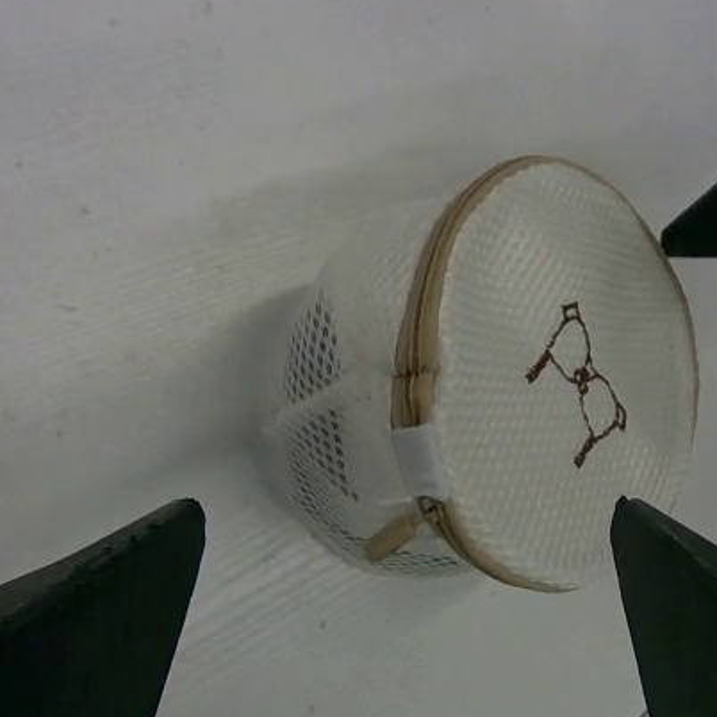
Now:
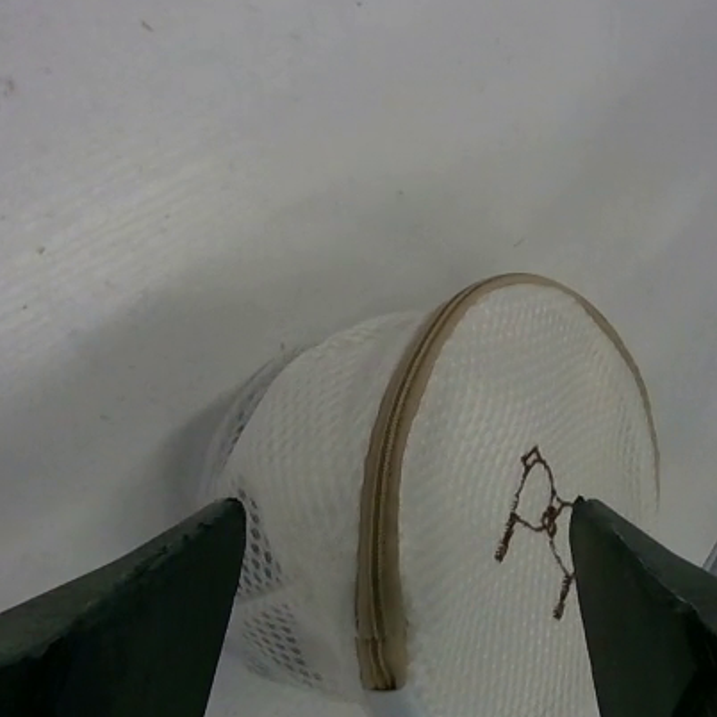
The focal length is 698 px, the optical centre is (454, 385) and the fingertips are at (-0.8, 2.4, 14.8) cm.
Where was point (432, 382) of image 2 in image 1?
[491, 196]
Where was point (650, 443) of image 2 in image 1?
[691, 371]
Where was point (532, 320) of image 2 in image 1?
[587, 201]
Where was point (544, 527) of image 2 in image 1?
[576, 381]
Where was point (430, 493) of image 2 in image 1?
[475, 284]
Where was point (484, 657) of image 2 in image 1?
[502, 451]
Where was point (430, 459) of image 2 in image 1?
[479, 255]
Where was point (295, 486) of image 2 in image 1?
[366, 264]
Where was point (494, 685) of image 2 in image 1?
[509, 484]
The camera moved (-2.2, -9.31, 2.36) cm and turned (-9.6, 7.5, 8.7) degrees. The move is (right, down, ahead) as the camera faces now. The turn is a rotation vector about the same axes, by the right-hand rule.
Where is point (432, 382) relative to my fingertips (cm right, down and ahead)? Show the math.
In image 1: (491, 196)
Lens distortion: small
With the camera's turn undone = (491, 196) rotated by (9.6, -7.5, -8.7) degrees = (359, 66)
Parallax in y = 66 - 382 = -316 px
Pixels from centre = 66 - 385 = -319 px
Depth = (focal length * move down - pixels from centre * move ahead) / parallax = (698 * (-9.31) - (-319) * 2.36) / (-316) = (-6498.38 - (-752.84)) / (-316) = -5745.54 / (-316) = 18.2 cm
Right of the camera = (x - centre x) * depth / focal length = (432 - 454) * 18.2 / 698 = -0.6 cm
Down from the camera = (y - centre y) * depth / focal length = (382 - 385) * 18.2 / 698 = -0.1 cm
Offset = (right, down, depth) - fingertips = (-0.6, -0.1, 18.2) - (-0.8, 2.4, 14.8) = (0.2, -2.5, 3.4) cm
Between the fingers? no
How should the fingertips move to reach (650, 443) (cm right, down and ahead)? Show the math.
In image 1: (691, 371)
Lens distortion: small
With the camera's turn undone = (691, 371) rotated by (9.6, -7.5, -8.7) degrees = (583, 227)
Parallax in y = 227 - 443 = -216 px
Pixels from centre = 227 - 385 = -158 px
Depth = (focal length * move down - pixels from centre * move ahead) / parallax = (698 * (-9.31) - (-158) * 2.36) / (-216) = (-6498.38 - (-372.88)) / (-216) = -6125.5 / (-216) = 28.4 cm
Right of the camera = (x - centre x) * depth / focal length = (650 - 454) * 28.4 / 698 = 8.0 cm
Down from the camera = (y - centre y) * depth / focal length = (443 - 385) * 28.4 / 698 = 2.4 cm
Offset = (right, down, depth) - fingertips = (8.0, 2.4, 28.4) - (-0.8, 2.4, 14.8) = (8.8, 0.0, 13.6) cm
Between the fingers? no
